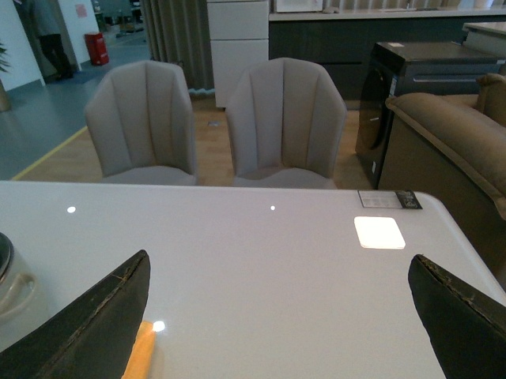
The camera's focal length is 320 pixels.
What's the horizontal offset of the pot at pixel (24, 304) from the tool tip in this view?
Left 28.1 centimeters

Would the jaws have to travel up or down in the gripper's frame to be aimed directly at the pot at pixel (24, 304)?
Down

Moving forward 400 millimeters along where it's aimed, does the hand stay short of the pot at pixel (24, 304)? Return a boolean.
False

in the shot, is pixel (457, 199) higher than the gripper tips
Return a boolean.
True

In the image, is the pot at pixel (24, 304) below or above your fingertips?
Below

